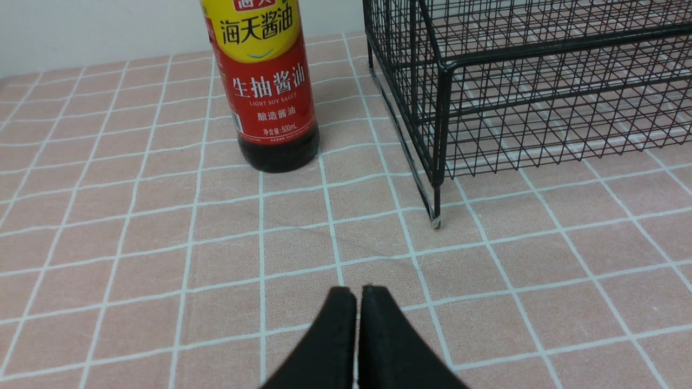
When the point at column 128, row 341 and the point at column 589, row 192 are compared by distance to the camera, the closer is the point at column 128, row 341.
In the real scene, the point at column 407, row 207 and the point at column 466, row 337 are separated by one hundred eight millimetres, point to point.
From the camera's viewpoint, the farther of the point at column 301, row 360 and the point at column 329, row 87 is the point at column 329, row 87.
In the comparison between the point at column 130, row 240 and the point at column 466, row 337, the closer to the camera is the point at column 466, row 337.
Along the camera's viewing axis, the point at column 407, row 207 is three hundred forty-four millimetres out.
